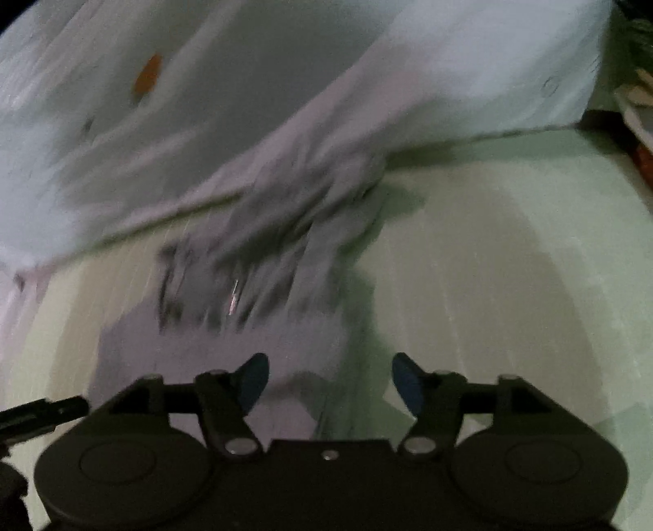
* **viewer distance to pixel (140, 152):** 30.9cm.
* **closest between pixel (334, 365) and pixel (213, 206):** Pixel (334, 365).
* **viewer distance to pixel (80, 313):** 35.6cm.
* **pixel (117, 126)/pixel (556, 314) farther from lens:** Pixel (117, 126).
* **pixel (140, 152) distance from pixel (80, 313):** 26.8cm.
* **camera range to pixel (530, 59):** 19.2cm.
